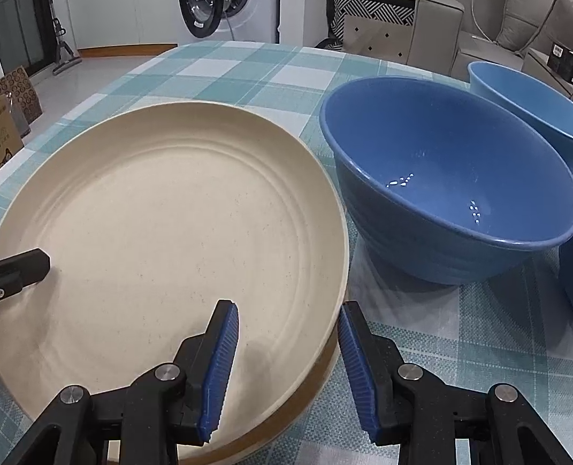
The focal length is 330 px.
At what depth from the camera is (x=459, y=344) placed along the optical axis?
17.0 cm

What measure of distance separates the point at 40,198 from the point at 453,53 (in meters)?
1.35

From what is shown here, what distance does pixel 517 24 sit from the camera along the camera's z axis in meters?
1.07

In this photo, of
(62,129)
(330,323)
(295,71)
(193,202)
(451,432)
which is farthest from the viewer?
(295,71)

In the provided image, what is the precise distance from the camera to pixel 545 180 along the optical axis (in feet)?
0.54

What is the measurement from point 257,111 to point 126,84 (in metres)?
0.24

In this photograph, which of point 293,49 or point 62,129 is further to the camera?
point 293,49

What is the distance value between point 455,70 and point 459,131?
3.730ft

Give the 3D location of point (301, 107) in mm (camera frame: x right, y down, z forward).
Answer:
(17, -143, 357)

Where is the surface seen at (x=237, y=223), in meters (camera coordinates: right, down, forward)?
(-0.026, -0.005, 0.177)

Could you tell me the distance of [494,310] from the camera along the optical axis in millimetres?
184

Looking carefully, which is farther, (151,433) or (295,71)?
(295,71)

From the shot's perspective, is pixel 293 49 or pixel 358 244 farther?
pixel 293 49

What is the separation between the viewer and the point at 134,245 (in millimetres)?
171

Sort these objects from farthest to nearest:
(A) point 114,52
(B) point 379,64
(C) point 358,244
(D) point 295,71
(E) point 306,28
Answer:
1. (A) point 114,52
2. (E) point 306,28
3. (B) point 379,64
4. (D) point 295,71
5. (C) point 358,244

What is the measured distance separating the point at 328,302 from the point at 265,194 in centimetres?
7.7

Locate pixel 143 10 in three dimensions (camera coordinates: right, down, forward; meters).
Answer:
(-0.929, -1.432, 1.614)

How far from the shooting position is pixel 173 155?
7.88 inches

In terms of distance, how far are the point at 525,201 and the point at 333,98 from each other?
146 mm

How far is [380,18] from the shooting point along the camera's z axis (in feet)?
5.33

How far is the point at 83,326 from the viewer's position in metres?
0.14

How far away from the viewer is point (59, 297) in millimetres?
149

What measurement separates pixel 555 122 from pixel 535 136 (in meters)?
0.18
